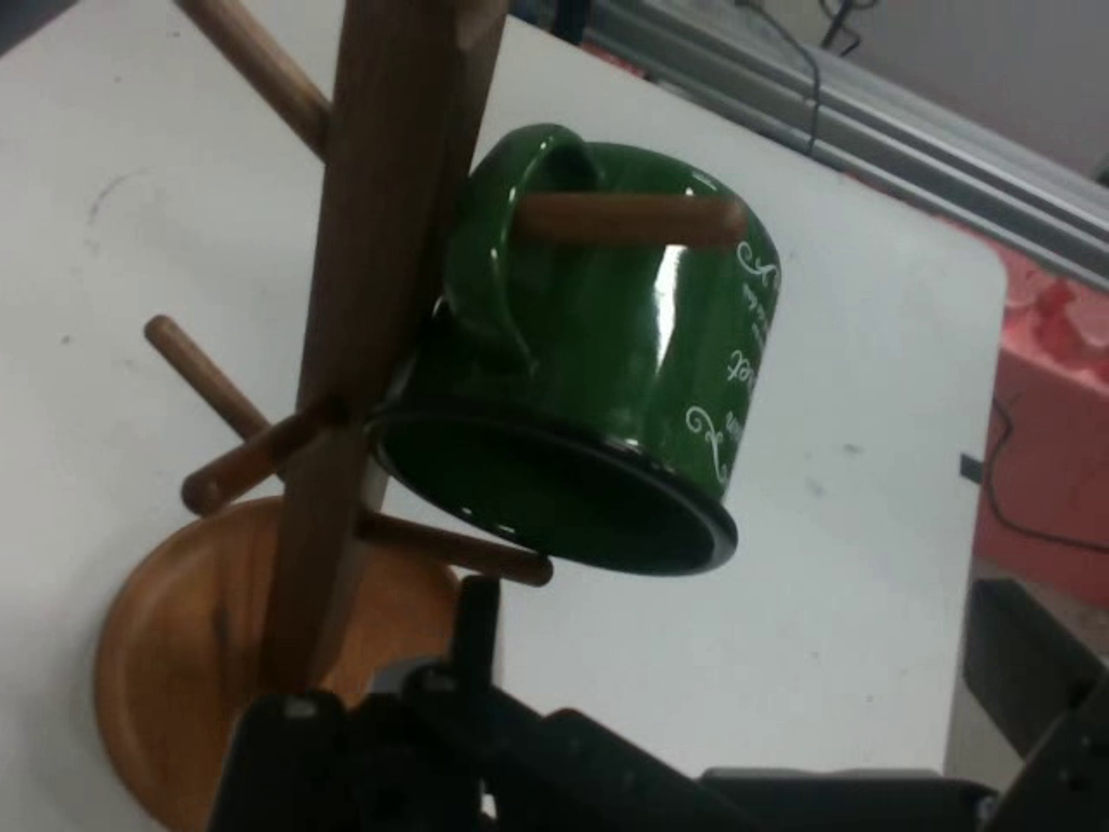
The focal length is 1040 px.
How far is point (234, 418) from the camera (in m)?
0.32
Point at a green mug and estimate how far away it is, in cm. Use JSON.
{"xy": [567, 406], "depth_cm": 22.0}
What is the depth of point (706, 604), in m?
0.51
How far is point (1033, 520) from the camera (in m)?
1.34
